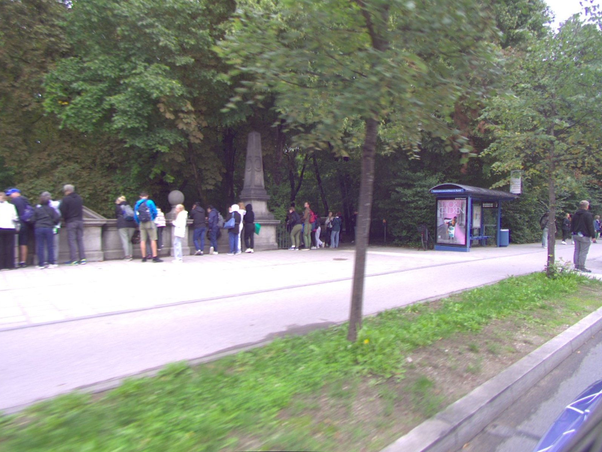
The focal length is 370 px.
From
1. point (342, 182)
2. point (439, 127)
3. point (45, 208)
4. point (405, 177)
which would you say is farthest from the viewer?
point (342, 182)

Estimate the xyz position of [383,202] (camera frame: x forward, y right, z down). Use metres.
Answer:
(18.31, 3.97, -1.09)

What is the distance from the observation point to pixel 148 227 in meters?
9.51

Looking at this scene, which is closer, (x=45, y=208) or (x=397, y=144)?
(x=397, y=144)

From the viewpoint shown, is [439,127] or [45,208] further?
[45,208]

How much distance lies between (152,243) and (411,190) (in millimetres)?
11521

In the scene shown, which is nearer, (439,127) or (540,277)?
(439,127)

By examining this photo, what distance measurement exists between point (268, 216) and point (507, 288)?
8.16 m

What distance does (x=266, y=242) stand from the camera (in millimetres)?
13198

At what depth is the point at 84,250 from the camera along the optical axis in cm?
927

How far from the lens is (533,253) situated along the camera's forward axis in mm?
14019

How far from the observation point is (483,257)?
12.0 m

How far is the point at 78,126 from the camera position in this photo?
449 inches

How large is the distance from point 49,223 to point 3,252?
110 cm

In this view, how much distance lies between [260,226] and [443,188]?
24.9ft

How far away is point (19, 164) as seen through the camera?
14513 mm

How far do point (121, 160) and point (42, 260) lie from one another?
904 cm

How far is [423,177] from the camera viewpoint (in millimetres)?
17802

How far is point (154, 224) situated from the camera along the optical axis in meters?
9.74

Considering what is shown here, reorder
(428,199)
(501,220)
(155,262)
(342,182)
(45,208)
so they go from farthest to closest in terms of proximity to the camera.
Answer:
(342,182)
(501,220)
(428,199)
(155,262)
(45,208)

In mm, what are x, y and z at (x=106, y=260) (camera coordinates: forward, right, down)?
(9527, -5108, 859)

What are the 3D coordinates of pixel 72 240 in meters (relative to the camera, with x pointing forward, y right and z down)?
(8.69, -5.52, 0.34)

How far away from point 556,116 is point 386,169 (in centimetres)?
1080
